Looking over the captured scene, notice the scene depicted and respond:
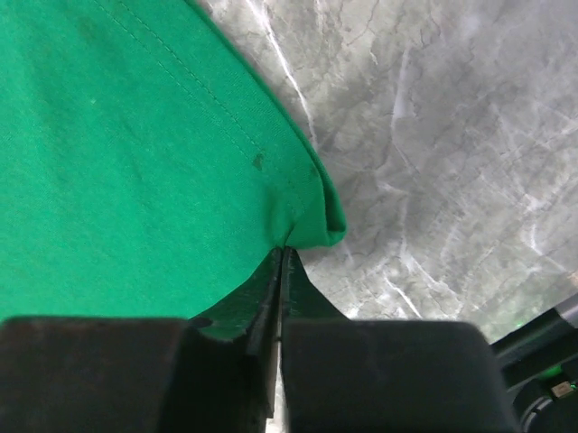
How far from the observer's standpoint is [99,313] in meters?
0.175

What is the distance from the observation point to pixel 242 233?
0.147 m

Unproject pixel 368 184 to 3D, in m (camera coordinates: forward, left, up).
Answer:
(0.134, -0.027, 0.011)

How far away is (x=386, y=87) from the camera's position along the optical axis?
118mm

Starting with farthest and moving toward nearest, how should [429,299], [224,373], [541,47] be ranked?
[429,299]
[541,47]
[224,373]

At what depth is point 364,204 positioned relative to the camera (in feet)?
0.451

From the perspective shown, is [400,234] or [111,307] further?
[111,307]

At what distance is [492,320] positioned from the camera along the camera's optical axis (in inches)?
6.15

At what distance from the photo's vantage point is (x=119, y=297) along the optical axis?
0.169 metres

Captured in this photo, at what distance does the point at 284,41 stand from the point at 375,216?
71 millimetres

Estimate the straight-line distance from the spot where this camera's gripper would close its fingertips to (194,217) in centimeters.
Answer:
4.0

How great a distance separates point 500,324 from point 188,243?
0.142 meters

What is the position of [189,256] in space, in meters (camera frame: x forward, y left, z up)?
(0.155, 0.047, -0.018)

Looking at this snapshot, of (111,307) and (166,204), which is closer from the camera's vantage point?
(166,204)

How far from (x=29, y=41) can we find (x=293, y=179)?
100mm

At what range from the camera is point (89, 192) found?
144mm

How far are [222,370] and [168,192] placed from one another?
10.6 centimetres

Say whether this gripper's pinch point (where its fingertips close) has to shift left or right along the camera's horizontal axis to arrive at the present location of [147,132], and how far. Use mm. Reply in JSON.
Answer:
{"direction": "left", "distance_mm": 50}

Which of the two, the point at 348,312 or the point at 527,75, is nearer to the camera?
the point at 527,75

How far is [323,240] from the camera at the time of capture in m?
0.143

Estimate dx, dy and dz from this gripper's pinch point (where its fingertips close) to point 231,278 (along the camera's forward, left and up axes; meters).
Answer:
(0.010, 0.024, -0.010)

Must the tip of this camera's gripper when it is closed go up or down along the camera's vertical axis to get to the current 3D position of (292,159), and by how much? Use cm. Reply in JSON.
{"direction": "up", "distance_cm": 3.9}

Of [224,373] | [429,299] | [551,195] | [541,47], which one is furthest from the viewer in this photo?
[429,299]

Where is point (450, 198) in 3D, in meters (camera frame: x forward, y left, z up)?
(0.133, -0.058, 0.006)

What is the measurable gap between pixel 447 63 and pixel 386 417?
114 millimetres

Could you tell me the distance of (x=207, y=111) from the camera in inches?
4.93

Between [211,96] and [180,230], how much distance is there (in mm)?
58
